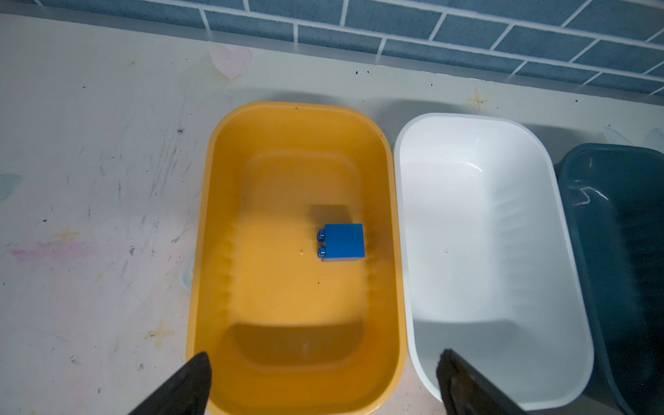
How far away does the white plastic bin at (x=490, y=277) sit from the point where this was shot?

~26.4 centimeters

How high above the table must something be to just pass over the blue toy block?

~3.6 centimeters

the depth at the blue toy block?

~22.5 centimeters

